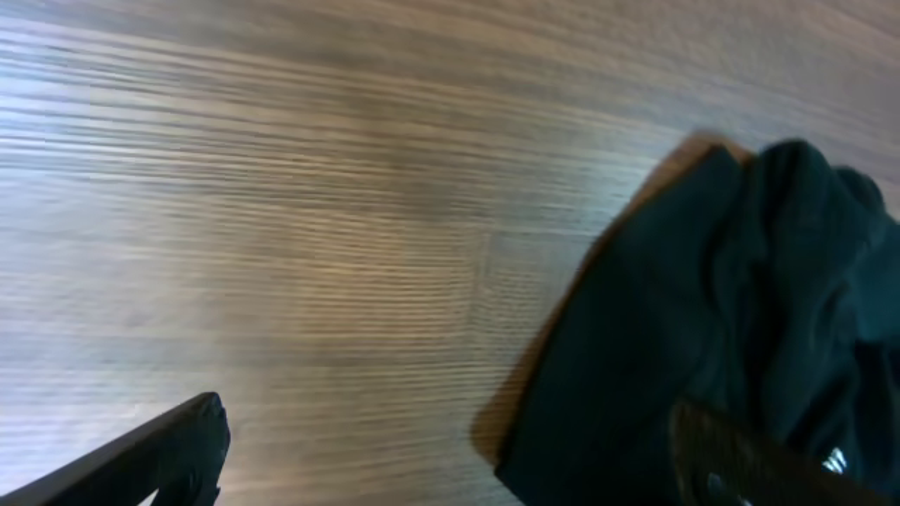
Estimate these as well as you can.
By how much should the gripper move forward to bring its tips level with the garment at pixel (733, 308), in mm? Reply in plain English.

For the fingertips to be even with the garment at pixel (733, 308), the arm must advance 89 mm.

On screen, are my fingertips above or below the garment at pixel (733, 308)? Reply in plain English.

In the photo, the fingertips are below the garment at pixel (733, 308).

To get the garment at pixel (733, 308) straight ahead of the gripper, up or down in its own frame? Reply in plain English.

For pointing at the garment at pixel (733, 308), the required vertical shift in gripper coordinates is down.

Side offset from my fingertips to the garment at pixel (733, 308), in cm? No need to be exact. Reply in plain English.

The lateral shift required before the jaws line up with the garment at pixel (733, 308) is 12 cm right.

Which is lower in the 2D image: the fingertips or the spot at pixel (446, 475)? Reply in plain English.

In the 2D image, the spot at pixel (446, 475) appears lower than the fingertips.

